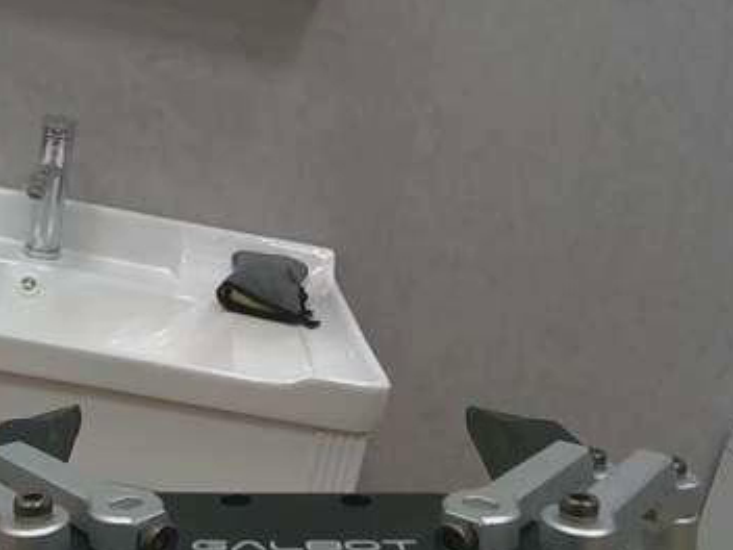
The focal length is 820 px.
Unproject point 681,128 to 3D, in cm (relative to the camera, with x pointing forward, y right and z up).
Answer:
(124.2, 44.7, 21.3)

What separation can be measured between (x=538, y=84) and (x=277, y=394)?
676 mm

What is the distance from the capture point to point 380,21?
112.8 centimetres

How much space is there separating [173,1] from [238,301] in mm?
423

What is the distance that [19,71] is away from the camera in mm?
1049

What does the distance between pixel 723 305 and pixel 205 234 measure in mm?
785

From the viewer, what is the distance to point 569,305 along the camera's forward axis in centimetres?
127.9

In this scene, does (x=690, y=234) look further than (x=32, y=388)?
Yes

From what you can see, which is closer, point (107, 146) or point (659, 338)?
point (107, 146)

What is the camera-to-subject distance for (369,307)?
4.024ft

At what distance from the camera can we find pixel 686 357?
132.8cm

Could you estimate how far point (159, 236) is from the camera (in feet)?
3.660

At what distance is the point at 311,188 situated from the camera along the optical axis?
3.827ft

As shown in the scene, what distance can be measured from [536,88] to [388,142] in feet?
0.729

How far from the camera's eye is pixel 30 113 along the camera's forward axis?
106.6 centimetres

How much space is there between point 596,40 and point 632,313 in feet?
1.338

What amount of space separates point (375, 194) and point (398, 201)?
0.035 meters

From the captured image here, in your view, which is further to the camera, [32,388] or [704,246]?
[704,246]

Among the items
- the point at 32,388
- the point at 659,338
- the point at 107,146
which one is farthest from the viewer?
the point at 659,338

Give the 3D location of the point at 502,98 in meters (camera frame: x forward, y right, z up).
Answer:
(1.186, 0.189, 0.251)

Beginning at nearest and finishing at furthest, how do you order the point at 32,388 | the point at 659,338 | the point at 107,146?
the point at 32,388
the point at 107,146
the point at 659,338

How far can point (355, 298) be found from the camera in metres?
1.220

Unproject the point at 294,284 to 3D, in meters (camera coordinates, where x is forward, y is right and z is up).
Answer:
(1.064, -0.096, -0.012)
